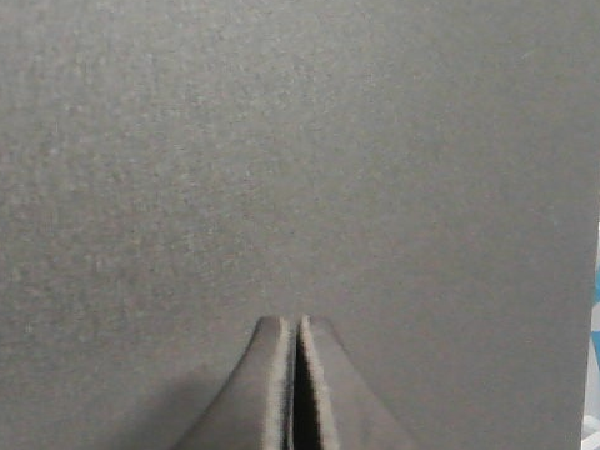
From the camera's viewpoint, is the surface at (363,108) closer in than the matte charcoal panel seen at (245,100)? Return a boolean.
False

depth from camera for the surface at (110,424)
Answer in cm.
14.9

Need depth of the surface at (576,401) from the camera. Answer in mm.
276

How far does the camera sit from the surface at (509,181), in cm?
22.7

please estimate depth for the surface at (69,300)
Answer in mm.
139

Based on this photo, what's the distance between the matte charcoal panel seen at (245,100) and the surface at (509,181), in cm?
11.6

